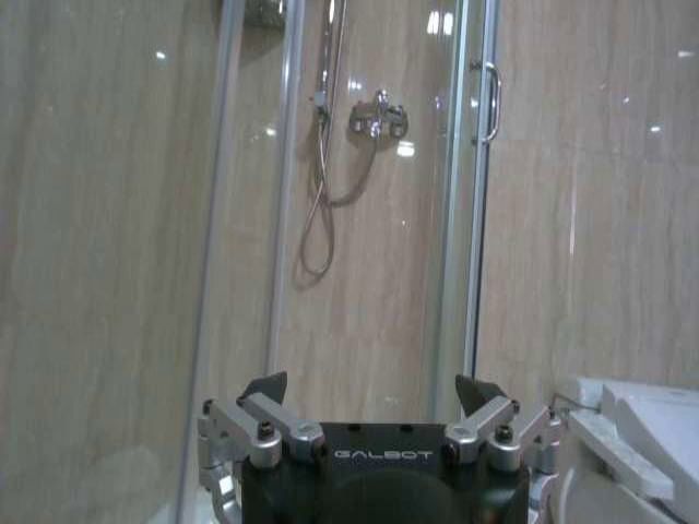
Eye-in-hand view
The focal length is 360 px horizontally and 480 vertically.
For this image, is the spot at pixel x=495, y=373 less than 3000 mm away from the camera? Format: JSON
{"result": true}
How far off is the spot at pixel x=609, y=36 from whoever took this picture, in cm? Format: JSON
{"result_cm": 116.9}
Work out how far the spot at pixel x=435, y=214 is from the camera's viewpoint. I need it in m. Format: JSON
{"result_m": 1.149}
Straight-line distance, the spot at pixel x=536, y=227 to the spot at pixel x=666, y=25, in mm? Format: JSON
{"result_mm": 672}
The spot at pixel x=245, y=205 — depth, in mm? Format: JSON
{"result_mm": 1157}
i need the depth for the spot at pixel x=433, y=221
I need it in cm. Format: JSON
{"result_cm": 115.0}
